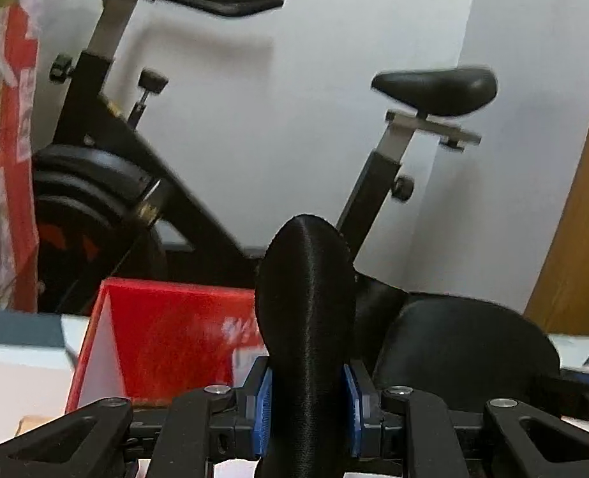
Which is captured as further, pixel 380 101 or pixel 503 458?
pixel 380 101

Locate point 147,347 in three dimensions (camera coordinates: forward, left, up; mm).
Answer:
(350, 114, -83)

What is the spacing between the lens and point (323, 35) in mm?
1059

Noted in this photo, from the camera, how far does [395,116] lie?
2.894 ft

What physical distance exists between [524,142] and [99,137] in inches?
31.66

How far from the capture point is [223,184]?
1.157m

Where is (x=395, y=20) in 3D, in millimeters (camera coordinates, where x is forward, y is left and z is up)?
(1065, -243, 537)

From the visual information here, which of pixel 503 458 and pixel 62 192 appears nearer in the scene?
pixel 503 458

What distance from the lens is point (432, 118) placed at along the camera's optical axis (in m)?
0.921

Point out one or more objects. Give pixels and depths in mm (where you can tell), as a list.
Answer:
- black padded eye mask (308, 310): 127 mm
- open red box (168, 336): 350 mm
- black exercise bike (187, 182)

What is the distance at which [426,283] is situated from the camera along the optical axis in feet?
3.934

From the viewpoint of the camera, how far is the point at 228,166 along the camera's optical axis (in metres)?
1.143

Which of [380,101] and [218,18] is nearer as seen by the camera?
[218,18]

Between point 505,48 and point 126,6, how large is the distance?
30.73 inches

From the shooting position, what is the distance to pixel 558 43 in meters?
0.741

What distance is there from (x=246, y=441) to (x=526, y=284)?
2.717 feet

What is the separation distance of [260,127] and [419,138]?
0.419m

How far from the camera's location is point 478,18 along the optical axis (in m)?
1.032
